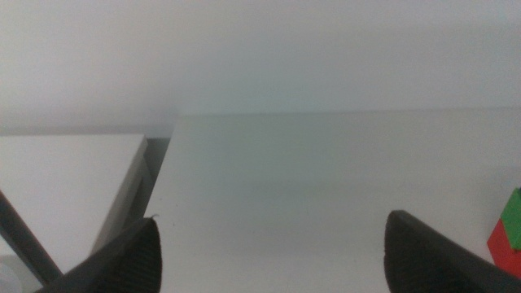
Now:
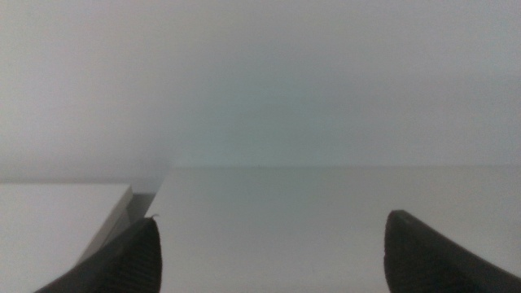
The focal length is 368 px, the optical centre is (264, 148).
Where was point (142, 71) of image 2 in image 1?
[146, 27]
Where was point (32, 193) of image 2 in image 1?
[58, 144]
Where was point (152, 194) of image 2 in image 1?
[166, 138]
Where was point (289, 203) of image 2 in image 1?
[289, 151]
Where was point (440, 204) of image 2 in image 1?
[424, 150]
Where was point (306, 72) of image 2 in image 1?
[305, 25]
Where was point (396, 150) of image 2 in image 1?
[390, 97]
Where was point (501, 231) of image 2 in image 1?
[474, 176]
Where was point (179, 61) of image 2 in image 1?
[181, 16]
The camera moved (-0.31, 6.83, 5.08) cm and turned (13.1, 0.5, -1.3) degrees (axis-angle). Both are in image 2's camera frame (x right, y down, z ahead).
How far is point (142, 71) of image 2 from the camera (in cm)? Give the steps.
Match in image 1: (146, 27)
Lens distortion: small
Without the rotation = (146, 27) rotated by (-13.1, -0.5, 1.3) degrees = (150, 112)
Shift in y = 112 - 71 = 41 px
Pixels from centre = 112 - 148 = -36 px
Depth = (focal length × move down - pixels from centre × move ahead) / shift = (368 × 6.83 - (-36) × 5.08) / 41 = (2513.44 - (-182.88)) / 41 = 2696.32 / 41 = 65.8 cm
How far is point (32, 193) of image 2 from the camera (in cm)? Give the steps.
Match in image 1: (58, 144)
Lens distortion: small
Without the rotation = (58, 144) rotated by (-13.1, -0.5, 1.3) degrees = (48, 225)
Shift in y = 225 - 193 = 32 px
Pixels from centre = 225 - 148 = 77 px
Depth = (focal length × move down - pixels from centre × move ahead) / shift = (368 × 6.83 - 77 × 5.08) / 32 = (2513.44 - 391.16) / 32 = 2122.28 / 32 = 66.3 cm
